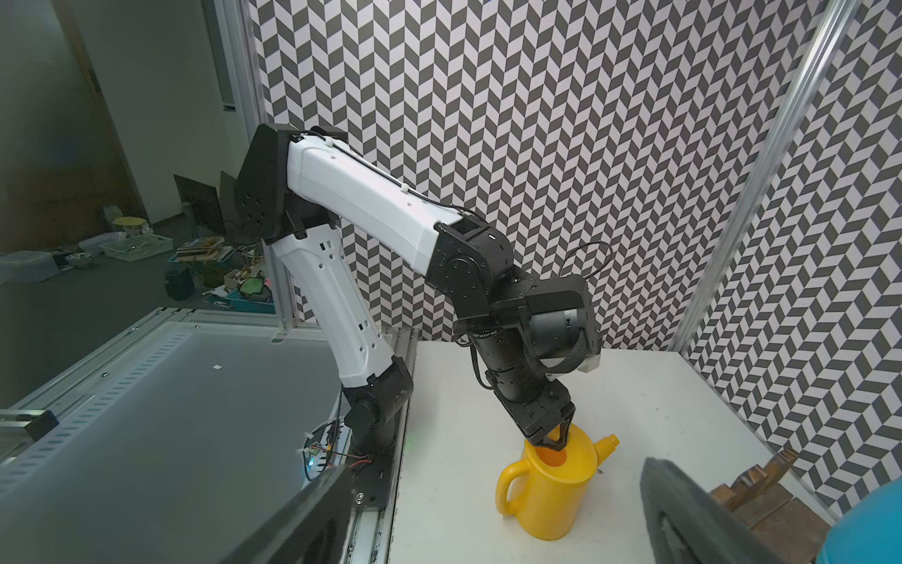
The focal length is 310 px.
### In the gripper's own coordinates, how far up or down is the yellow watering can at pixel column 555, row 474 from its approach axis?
263 millimeters down.

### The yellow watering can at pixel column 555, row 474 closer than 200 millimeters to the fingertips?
No.

